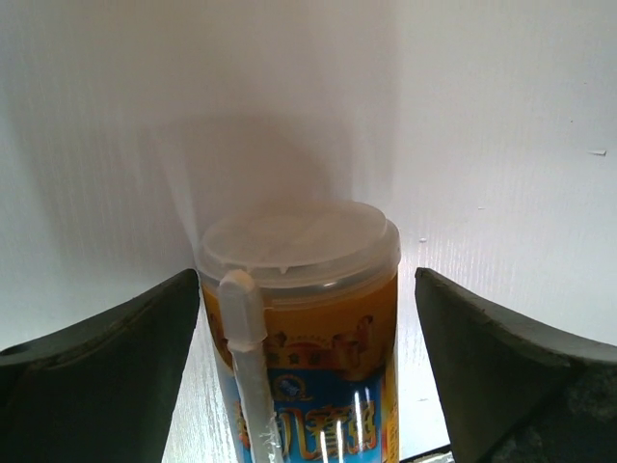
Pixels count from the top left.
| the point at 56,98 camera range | 4.8 inches. |
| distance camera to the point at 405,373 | 8.1 inches. |
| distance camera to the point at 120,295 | 5.7 inches. |
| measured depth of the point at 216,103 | 5.4 inches. |
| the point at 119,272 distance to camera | 5.6 inches. |
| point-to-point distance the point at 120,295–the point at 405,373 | 5.9 inches. |
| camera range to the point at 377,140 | 6.3 inches. |
